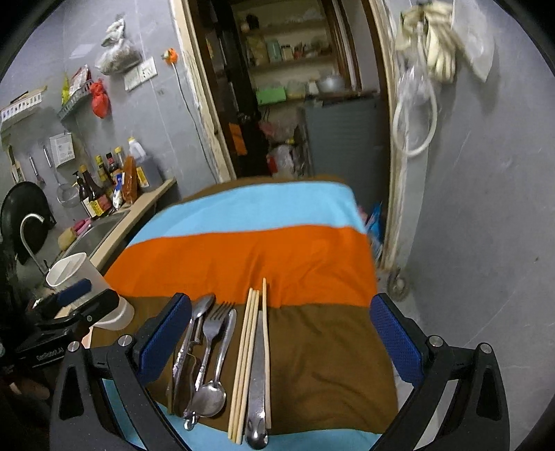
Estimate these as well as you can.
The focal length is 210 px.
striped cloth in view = Yes.
